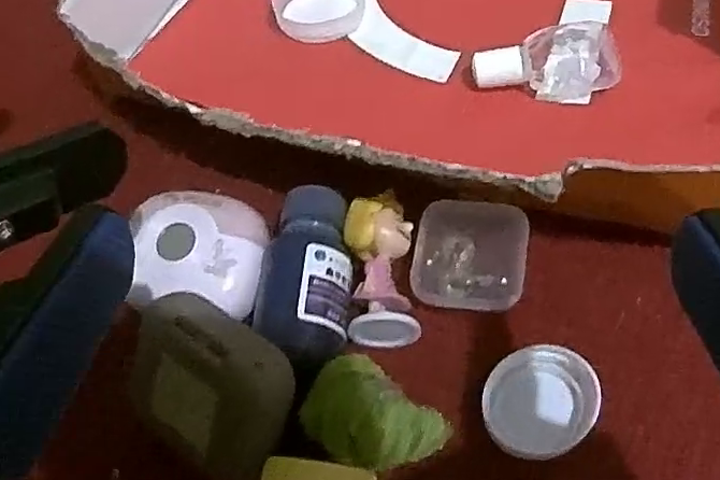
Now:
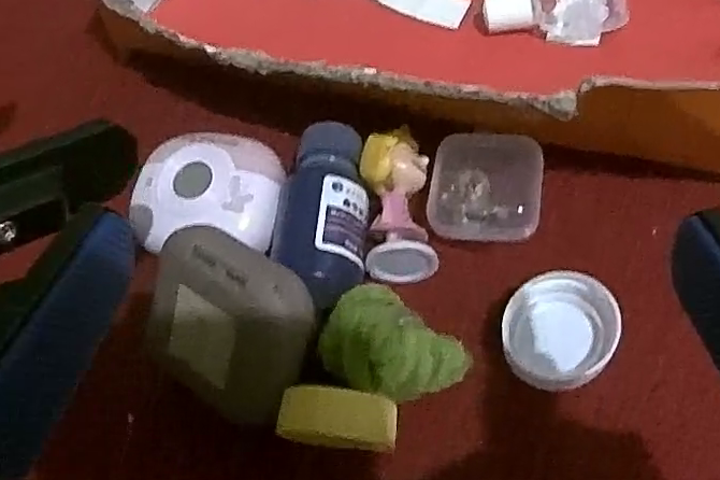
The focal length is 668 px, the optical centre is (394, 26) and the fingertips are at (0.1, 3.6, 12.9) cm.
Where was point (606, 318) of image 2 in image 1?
[586, 390]
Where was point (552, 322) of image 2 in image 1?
[533, 394]
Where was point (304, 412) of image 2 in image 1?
out of view
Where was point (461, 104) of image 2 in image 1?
[446, 180]
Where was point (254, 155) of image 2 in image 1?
[237, 217]
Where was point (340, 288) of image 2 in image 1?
[321, 359]
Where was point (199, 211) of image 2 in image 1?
[181, 275]
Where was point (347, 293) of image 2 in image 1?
[328, 363]
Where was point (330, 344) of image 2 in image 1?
[310, 416]
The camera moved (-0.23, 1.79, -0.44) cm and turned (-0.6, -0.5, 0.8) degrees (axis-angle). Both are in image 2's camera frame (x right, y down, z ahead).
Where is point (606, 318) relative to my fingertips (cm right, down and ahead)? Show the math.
In image 1: (586, 390)
Lens distortion: too large to triangulate
Estimated depth: about 15.9 cm
Right of the camera: about 5.6 cm
Down from the camera: about 7.7 cm
Offset = (right, down, depth) - fingertips = (5.6, 7.7, 15.9) - (0.1, 3.6, 12.9) = (5.5, 4.1, 3.0) cm
If I closed now, would that point be between the fingertips? no
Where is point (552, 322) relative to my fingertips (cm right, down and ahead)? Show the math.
In image 1: (533, 394)
Lens distortion: too large to triangulate
Estimated depth: about 16.3 cm
Right of the camera: about 4.2 cm
Down from the camera: about 7.9 cm
Offset = (right, down, depth) - fingertips = (4.2, 7.9, 16.3) - (0.1, 3.6, 12.9) = (4.1, 4.3, 3.4) cm
If I closed now, would that point be between the fingertips? no
